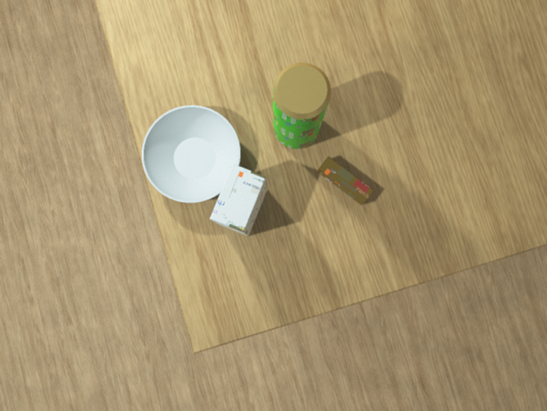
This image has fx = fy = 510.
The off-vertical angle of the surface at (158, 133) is 44°.
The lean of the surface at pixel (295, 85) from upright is 90°.
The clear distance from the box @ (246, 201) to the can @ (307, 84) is 53 mm.
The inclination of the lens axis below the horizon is 84°.
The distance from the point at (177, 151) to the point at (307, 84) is 195 mm.
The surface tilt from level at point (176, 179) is 38°.
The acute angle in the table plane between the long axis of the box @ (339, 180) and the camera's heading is 51°.
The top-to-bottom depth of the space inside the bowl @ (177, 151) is 26 mm.
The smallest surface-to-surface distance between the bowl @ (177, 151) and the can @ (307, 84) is 42 mm.
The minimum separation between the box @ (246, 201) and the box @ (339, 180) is 60 mm.
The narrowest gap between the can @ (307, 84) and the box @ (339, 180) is 25 mm.
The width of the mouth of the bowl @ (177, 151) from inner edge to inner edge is 105 mm.
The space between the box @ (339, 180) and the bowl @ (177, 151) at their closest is 88 mm.
